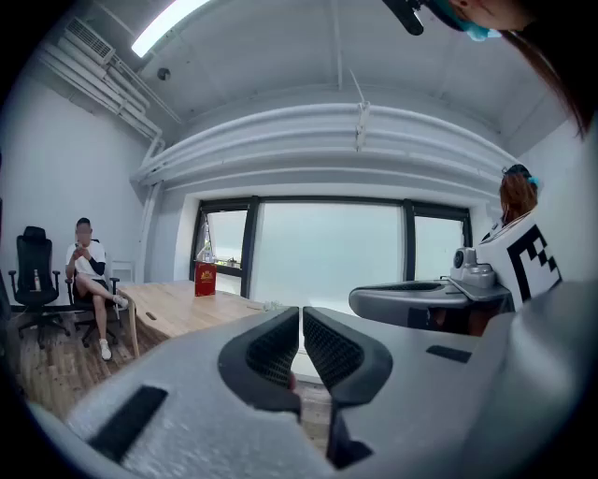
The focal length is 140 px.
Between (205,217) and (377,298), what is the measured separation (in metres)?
2.19

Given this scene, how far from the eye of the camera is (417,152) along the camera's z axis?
2.629 feet

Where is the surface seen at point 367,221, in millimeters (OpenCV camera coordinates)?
(684, -171, 1328)

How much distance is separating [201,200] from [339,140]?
6.170 ft

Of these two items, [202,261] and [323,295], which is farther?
[202,261]

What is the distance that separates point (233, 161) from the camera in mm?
1242

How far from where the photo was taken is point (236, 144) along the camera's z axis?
3.253 feet

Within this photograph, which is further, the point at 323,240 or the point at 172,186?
the point at 172,186

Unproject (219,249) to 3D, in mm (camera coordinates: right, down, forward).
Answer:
(-1169, 161, 1886)

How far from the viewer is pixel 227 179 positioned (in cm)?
136.2

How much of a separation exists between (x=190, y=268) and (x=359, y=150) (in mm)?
2323

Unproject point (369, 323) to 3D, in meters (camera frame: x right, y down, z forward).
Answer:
(0.040, 0.049, 0.069)

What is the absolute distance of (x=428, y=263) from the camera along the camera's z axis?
1100 millimetres

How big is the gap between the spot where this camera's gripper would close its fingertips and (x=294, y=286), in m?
1.37

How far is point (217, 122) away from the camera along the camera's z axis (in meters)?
0.85

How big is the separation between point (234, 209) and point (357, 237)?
143.4cm

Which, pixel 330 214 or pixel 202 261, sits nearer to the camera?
pixel 330 214

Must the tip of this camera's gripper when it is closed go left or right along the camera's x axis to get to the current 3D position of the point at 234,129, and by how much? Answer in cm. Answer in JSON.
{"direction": "left", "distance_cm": 46.3}

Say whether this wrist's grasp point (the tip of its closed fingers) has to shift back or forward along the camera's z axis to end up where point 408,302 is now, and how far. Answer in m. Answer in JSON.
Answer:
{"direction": "back", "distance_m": 0.030}

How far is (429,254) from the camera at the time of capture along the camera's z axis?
1.11 meters

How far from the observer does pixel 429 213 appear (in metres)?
1.13

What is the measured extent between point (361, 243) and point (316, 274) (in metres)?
0.54

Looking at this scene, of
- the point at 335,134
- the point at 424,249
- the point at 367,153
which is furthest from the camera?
the point at 424,249

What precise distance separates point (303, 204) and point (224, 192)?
35.41 inches

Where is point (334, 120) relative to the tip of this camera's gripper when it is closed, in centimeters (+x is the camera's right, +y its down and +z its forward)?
(20.7, -79.0, 60.4)

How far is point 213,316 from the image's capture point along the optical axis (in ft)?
2.22

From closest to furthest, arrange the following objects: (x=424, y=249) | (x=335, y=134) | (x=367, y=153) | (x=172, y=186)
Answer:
(x=335, y=134)
(x=367, y=153)
(x=424, y=249)
(x=172, y=186)
